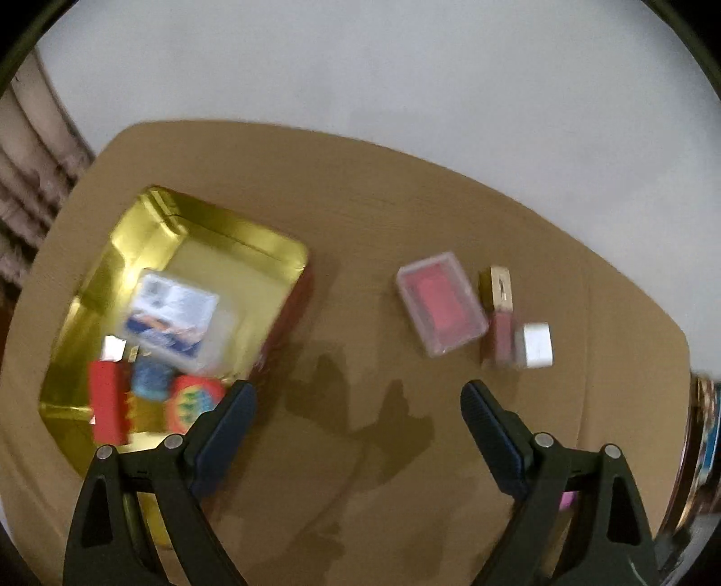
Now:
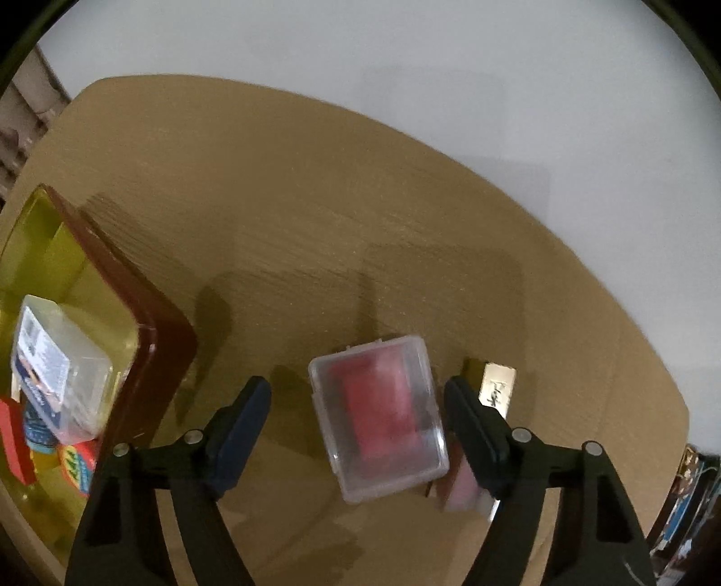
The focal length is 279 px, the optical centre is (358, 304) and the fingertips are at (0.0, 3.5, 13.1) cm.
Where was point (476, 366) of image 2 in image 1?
[485, 276]
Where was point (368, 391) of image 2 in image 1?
[431, 288]
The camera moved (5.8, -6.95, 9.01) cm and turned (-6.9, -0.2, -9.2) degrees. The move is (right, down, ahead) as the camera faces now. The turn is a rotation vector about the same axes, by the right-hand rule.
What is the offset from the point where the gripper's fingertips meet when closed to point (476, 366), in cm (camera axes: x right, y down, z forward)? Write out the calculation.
In image 1: (485, 276)
Lens distortion: small
Without the rotation = (485, 276) rotated by (6.9, 0.2, 9.2) degrees = (494, 263)
Disparity in y = 263 - 366 = -103 px
Pixels from centre = 263 - 304 = -41 px
Depth = (focal length * move down - pixels from centre * move ahead) / disparity = (279 * (-6.95) - (-41) * 9.01) / (-103) = (-1939.05 - (-369.41)) / (-103) = -1569.64 / (-103) = 15.2 cm
Right of the camera: about 7.0 cm
Down from the camera: about 3.7 cm
Offset = (right, down, depth) - fingertips = (7.0, 3.7, 15.2) - (0.0, 3.5, 13.1) = (7.0, 0.2, 2.1) cm
Would the fingertips close on that exact spot? no
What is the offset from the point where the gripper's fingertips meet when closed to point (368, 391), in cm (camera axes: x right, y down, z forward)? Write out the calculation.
In image 1: (431, 288)
Lens distortion: small
Without the rotation = (431, 288) rotated by (6.9, 0.2, 9.2) degrees = (437, 266)
Disparity in y = 266 - 391 = -125 px
Pixels from centre = 266 - 304 = -38 px
Depth = (focal length * move down - pixels from centre * move ahead) / disparity = (279 * (-6.95) - (-38) * 9.01) / (-125) = (-1939.05 - (-342.38)) / (-125) = -1596.67 / (-125) = 12.8 cm
Right of the camera: about 0.4 cm
Down from the camera: about 4.2 cm
Offset = (right, down, depth) - fingertips = (0.4, 4.2, 12.8) - (0.0, 3.5, 13.1) = (0.4, 0.7, -0.3) cm
Would the fingertips close on that exact spot? yes
